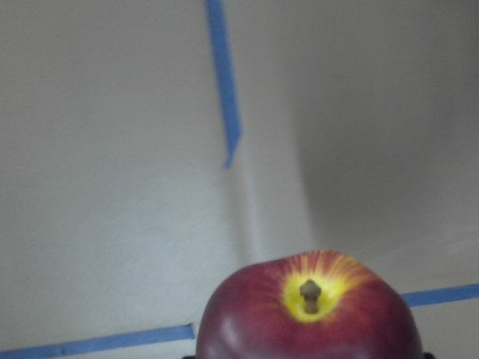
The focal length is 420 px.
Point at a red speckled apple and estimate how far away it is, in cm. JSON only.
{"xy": [310, 351], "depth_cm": 12.0}
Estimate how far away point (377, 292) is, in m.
0.139
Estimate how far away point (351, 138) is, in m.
0.240
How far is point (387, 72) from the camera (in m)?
0.230
